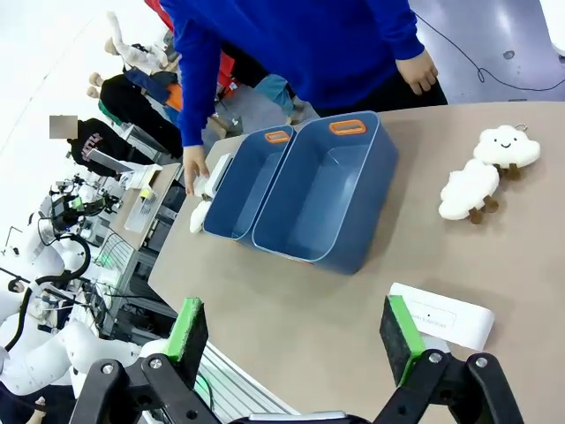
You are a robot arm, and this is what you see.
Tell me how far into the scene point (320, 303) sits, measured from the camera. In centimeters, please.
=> 53.6 cm
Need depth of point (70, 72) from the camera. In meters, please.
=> 3.949 m
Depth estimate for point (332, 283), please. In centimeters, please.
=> 53.9 cm
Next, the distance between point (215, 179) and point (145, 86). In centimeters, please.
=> 259.5 cm
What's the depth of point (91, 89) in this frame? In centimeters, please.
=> 339.3 cm
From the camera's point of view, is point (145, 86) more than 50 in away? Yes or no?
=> Yes
